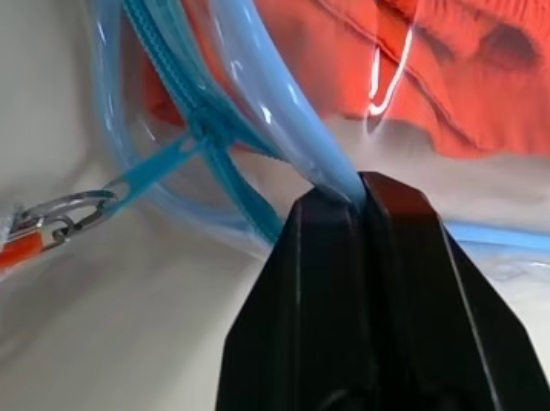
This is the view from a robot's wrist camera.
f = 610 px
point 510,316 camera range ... 6.8 centimeters
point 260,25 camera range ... 8.2 centimeters
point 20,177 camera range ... 11.8 centimeters
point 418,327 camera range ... 6.3 centimeters
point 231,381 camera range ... 6.3 centimeters
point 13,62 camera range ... 12.0 centimeters
